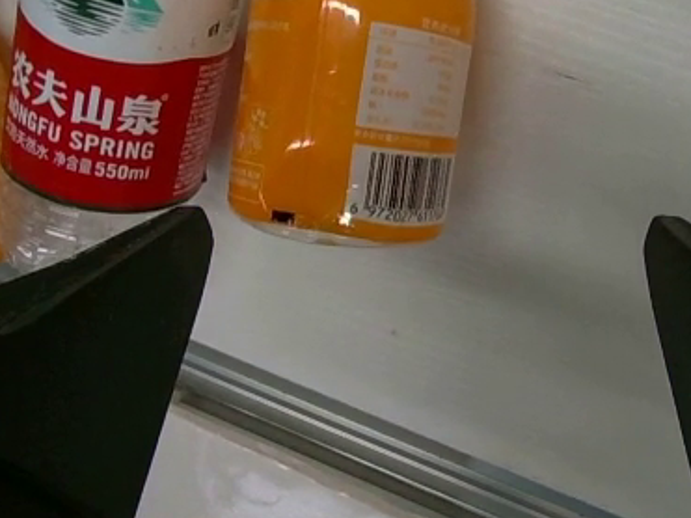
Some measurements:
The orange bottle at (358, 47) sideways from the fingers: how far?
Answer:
Left by 1.9cm.
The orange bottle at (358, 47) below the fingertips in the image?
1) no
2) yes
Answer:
1)
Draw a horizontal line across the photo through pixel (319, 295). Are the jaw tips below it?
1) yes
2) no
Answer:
2)
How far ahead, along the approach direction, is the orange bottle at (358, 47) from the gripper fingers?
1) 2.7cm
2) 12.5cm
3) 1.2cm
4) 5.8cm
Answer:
4)
